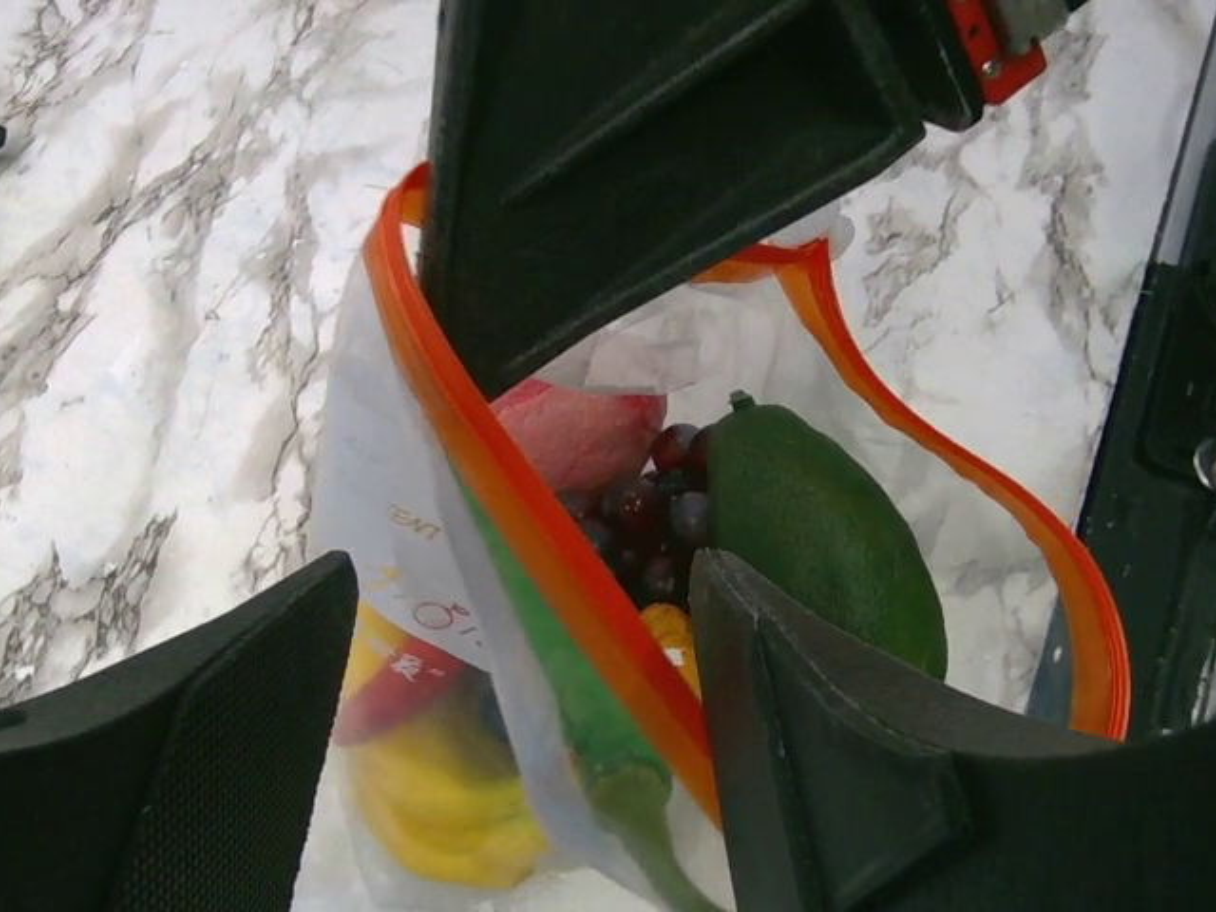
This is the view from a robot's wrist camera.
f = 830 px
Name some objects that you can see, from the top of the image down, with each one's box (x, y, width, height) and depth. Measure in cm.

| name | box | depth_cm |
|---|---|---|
| red fruit | [492, 378, 175, 112] | 25.4 |
| green avocado | [707, 391, 241, 287] | 20.9 |
| dark red grape | [602, 479, 65, 64] | 25.1 |
| dark red grape | [669, 492, 42, 61] | 23.6 |
| dark red grape | [633, 553, 53, 55] | 24.1 |

